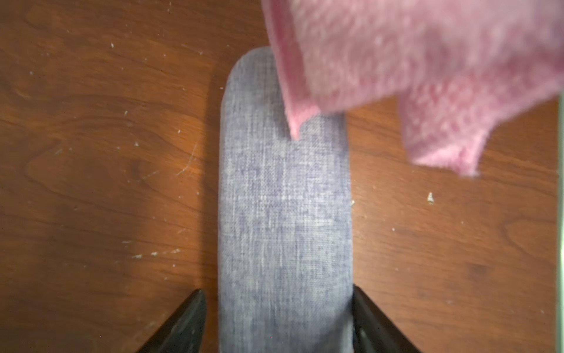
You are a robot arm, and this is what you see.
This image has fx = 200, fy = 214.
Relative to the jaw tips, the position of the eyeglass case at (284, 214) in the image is higher.
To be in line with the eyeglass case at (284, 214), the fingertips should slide 0.2 centimetres right.
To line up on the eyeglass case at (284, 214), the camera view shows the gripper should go up.
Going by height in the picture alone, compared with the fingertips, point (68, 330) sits lower.
